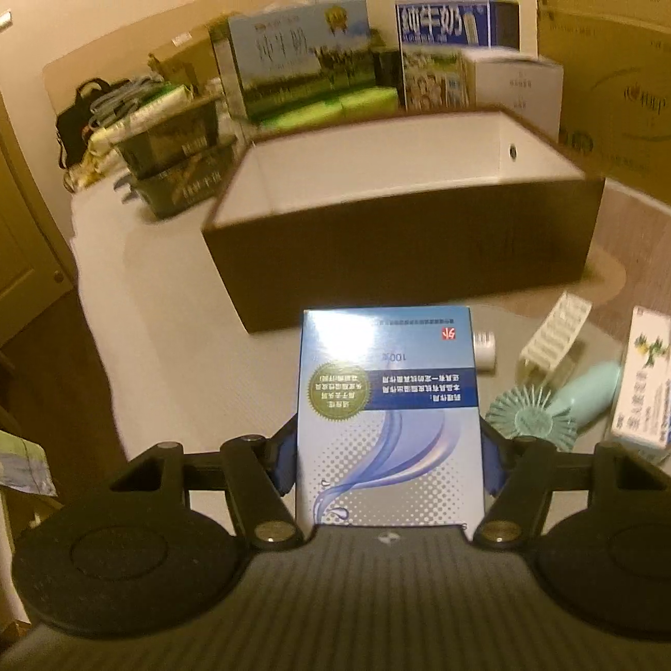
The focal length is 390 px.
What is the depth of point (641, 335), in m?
0.243
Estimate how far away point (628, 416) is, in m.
0.198
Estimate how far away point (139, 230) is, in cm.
55.5
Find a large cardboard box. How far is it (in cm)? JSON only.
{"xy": [662, 109], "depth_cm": 38.5}
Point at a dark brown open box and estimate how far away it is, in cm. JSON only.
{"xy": [404, 243], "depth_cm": 30.4}
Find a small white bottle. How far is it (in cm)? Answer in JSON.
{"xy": [485, 350], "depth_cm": 28.6}
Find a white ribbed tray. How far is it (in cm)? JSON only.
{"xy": [556, 333], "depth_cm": 26.9}
